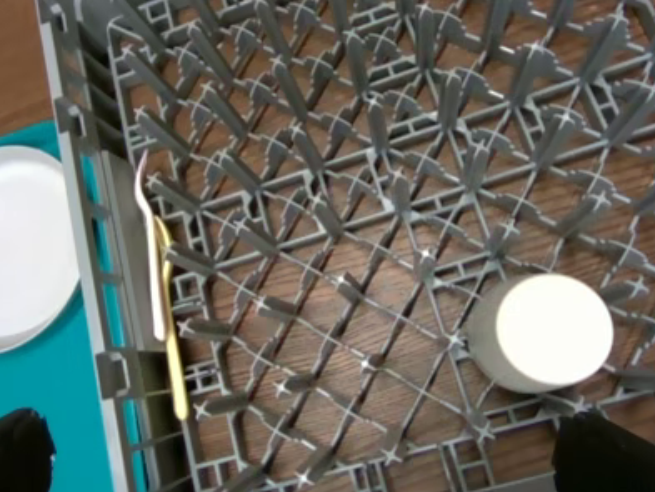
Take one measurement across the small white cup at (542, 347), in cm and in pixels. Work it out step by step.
Actual size ≈ 5.8 cm
Edge pixels: (525, 277), (553, 389)
Apparent size = sqrt((553 - 525)^2 + (389 - 277)^2) = 115 px
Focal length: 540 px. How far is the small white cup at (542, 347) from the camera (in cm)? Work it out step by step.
Distance = focal length * actual size / apparent size = 540 * 5.8 / 115 = 27.2 cm
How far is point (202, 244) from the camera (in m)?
0.440
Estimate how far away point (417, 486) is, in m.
0.372
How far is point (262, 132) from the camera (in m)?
0.454
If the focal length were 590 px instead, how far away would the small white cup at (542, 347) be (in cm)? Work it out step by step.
Distance = focal length * actual size / apparent size = 590 * 5.8 / 115 = 29.8 cm
